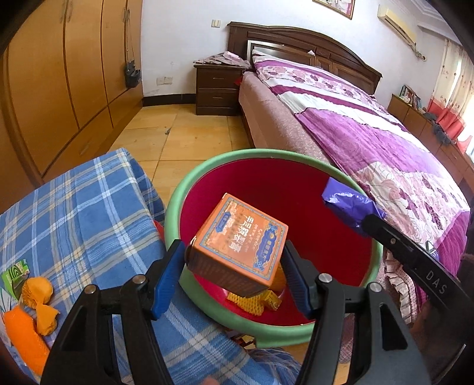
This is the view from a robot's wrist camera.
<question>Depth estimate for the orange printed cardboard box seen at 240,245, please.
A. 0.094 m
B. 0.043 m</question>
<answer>A. 0.094 m</answer>
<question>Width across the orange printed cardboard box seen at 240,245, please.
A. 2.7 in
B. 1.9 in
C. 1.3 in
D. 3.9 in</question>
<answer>B. 1.9 in</answer>
